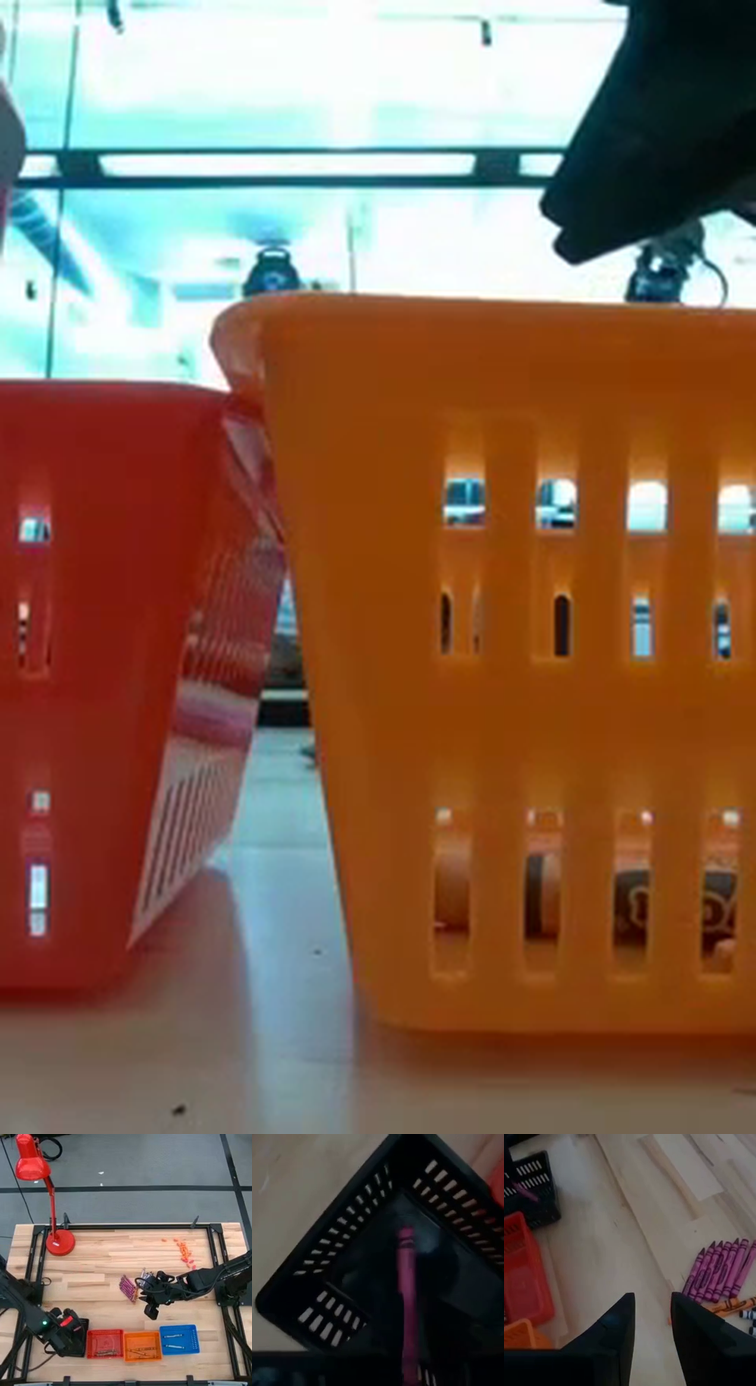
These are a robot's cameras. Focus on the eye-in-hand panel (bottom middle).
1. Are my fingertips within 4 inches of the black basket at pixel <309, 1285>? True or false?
true
